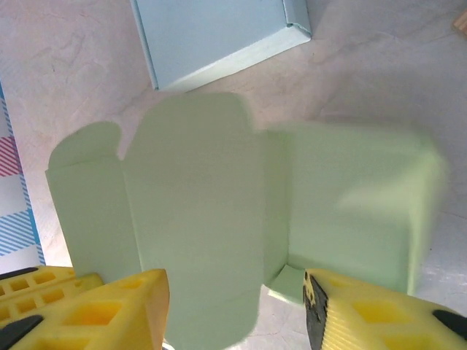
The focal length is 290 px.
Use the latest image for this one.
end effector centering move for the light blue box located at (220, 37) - 0.01 m left, 0.07 m up
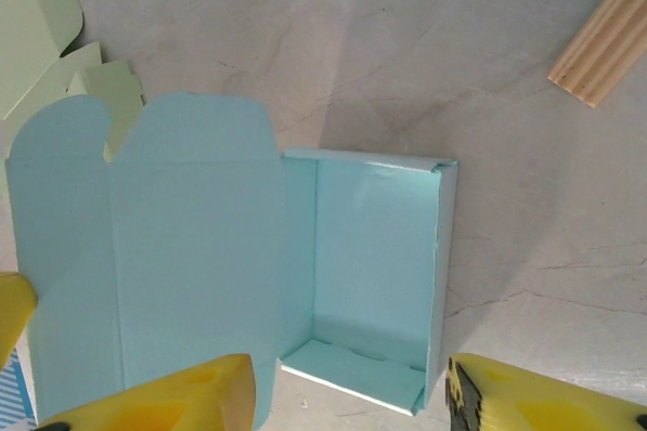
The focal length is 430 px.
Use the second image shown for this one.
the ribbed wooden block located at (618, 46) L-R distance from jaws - 0.13 m right
